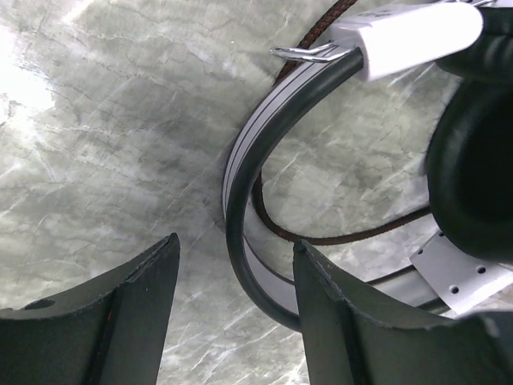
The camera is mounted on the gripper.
When listing objects in order starting from the image's right edge, does the headset at (474, 166) come before or after the gripper? Before
Does the ear cup at (495, 58) fail to be nearer the lens than the headset at (474, 166)? No
If a background remover erased everything farther away than the nearer of the headset at (474, 166) and the ear cup at (495, 58), would the headset at (474, 166) be erased? Yes
Working up from the photo's lower edge, would the ear cup at (495, 58) be met later than the headset at (474, 166)? Yes
